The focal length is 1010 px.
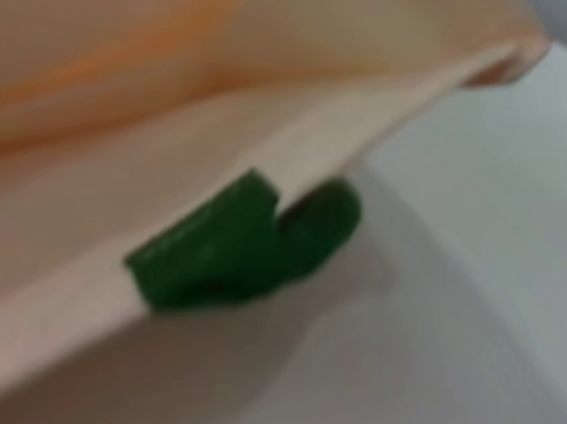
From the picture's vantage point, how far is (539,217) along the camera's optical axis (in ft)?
1.21

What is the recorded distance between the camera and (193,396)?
0.994ft

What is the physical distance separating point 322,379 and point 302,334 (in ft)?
0.07

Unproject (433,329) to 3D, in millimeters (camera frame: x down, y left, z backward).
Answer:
(37, -47, -320)

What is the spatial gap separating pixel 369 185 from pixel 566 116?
10.1 cm

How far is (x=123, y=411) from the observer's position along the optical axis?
30.0 centimetres

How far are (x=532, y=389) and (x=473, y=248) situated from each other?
0.229 ft

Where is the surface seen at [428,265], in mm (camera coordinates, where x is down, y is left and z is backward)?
(18, -50, -347)

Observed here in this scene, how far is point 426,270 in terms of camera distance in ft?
1.13

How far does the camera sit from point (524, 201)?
1.234 feet

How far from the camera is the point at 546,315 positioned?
322 millimetres

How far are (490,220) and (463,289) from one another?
0.04 meters

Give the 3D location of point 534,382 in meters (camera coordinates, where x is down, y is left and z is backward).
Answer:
(0.050, -0.074, -0.298)

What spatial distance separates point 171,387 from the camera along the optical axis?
1.005 feet

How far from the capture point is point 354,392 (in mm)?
299

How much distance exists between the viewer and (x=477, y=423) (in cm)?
28.7
